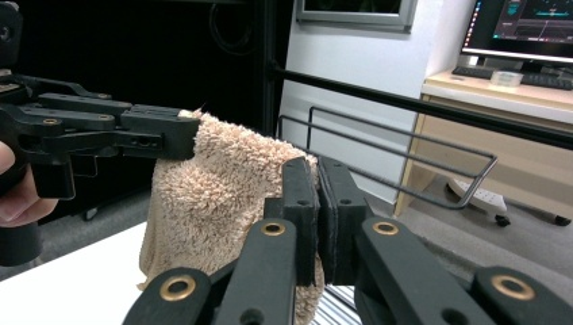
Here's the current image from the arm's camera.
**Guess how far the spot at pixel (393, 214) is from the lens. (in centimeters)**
Roughly 158.7 centimetres from the viewpoint.

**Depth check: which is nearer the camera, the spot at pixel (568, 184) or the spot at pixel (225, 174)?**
That would be the spot at pixel (225, 174).

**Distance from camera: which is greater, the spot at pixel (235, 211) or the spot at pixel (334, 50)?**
The spot at pixel (334, 50) is more distant.

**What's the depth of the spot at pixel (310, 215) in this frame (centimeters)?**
Close to 7.8 centimetres.

